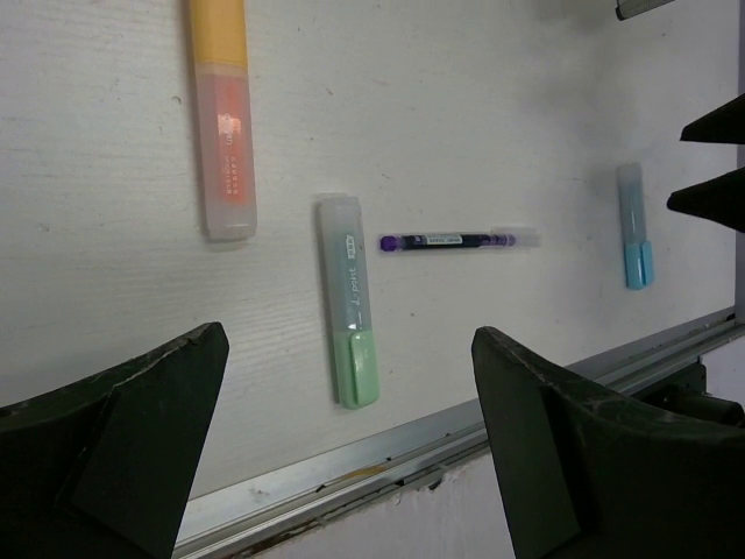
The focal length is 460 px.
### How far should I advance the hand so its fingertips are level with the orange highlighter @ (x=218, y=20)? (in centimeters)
13.3 centimeters

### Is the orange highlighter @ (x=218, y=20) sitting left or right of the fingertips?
Left

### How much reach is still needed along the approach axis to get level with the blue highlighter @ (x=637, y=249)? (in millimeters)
209 millimeters

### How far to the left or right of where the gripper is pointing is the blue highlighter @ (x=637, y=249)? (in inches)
10.1 inches to the right

